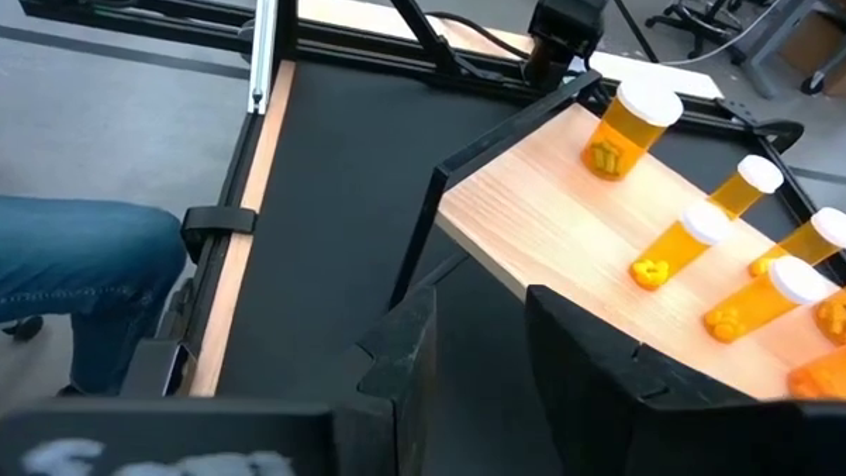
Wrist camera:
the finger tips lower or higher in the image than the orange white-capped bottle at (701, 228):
lower
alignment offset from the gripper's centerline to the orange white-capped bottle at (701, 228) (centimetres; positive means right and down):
(13.6, 3.4)
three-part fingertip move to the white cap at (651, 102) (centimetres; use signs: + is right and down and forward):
(13.2, -2.6, 21.6)
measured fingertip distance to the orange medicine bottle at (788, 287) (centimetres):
21.2
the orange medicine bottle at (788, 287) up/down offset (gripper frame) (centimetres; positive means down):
5.6
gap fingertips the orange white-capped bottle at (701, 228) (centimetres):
19.7
